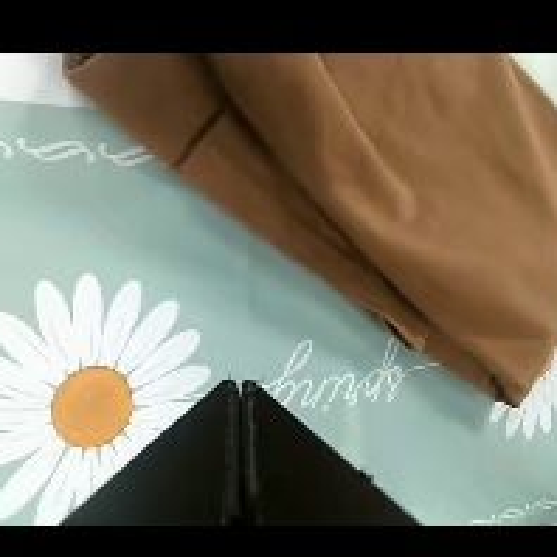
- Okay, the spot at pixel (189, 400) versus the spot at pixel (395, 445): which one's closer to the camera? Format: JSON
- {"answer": "spot at pixel (189, 400)"}
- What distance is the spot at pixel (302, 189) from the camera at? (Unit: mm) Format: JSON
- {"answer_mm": 346}
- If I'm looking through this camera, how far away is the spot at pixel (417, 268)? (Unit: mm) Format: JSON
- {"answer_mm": 361}
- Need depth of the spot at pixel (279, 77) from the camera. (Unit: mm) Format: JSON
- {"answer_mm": 307}
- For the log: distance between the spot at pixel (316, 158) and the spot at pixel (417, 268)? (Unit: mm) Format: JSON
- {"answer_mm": 84}
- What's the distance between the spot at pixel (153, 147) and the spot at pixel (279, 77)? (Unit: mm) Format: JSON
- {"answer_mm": 65}
